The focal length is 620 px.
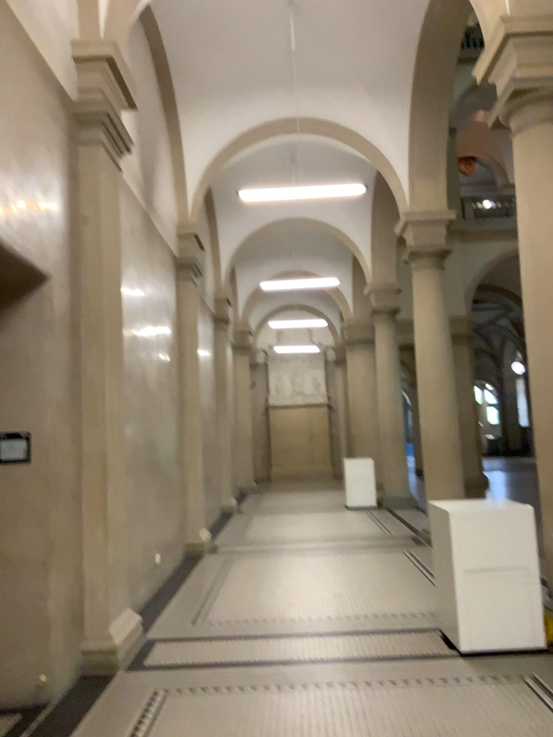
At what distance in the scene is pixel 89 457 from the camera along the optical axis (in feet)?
14.9

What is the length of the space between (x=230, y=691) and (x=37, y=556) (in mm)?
1475

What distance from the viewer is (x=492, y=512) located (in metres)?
4.43

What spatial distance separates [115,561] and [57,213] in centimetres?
262

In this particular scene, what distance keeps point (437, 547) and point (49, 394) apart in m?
2.95

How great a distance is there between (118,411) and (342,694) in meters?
2.59

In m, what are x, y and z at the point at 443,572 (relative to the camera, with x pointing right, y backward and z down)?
(1.20, -4.46, 1.49)

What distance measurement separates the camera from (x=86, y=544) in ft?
14.7

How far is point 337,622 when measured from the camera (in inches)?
189

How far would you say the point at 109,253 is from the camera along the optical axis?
495 cm

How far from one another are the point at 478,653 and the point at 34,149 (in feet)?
14.6

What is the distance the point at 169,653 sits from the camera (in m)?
4.38

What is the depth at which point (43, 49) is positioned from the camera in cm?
410

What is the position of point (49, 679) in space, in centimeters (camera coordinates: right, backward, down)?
(-144, -388, 197)

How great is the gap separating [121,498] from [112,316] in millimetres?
1434

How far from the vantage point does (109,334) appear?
4.82 m

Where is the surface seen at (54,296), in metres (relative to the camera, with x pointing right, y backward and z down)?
(-1.51, -4.18, -0.47)

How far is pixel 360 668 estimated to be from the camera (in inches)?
159
